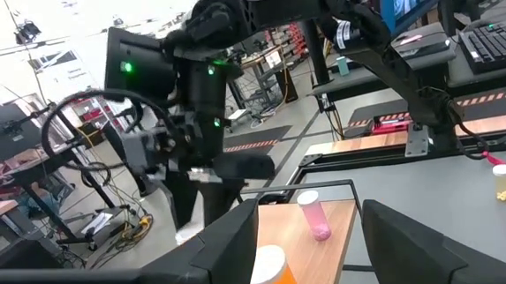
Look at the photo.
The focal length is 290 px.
(1) The gripper should point straight at the white cap near (269, 267). How far must it move in each in-plane direction, in m?
Solution: 0.025 m to the left, 0.125 m down
(2) Distance from the jaw tips to the white cap near (269, 267) along the approach axis, in m?
Solution: 0.115 m
